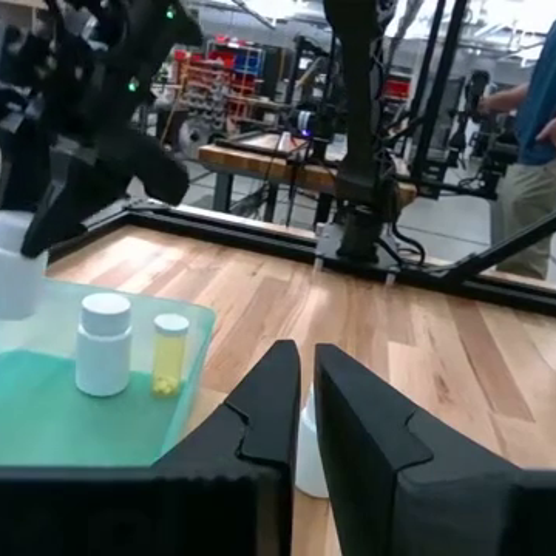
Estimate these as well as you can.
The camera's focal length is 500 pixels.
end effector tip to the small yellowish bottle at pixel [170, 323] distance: 28.4 cm
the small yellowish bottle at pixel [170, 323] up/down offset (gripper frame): down: 10.4 cm
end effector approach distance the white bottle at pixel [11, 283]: 23.5 cm
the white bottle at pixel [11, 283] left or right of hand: left
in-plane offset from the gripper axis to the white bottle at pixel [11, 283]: left: 19.1 cm, then down: 6.6 cm
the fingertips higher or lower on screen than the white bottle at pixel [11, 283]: lower
